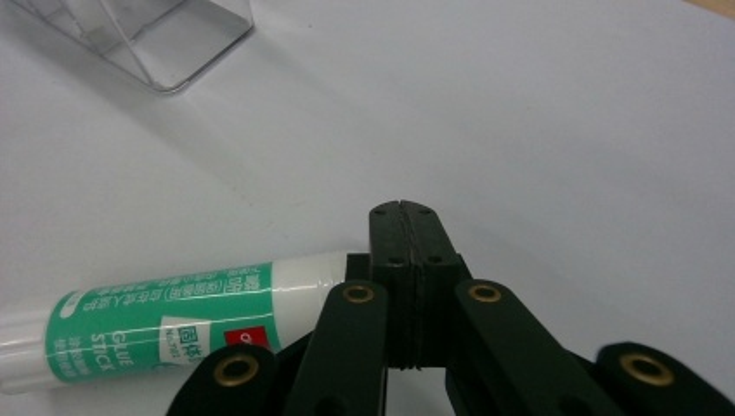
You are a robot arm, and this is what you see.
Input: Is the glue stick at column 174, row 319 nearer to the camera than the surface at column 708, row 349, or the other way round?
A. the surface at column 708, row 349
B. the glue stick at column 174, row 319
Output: B
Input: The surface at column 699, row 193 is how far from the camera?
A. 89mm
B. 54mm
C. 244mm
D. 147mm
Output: D
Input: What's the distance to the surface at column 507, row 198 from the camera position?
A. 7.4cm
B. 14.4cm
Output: B
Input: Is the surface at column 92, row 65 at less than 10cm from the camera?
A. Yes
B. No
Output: B
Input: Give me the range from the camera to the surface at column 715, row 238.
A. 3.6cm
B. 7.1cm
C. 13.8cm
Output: C
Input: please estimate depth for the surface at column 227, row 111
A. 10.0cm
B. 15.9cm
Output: B
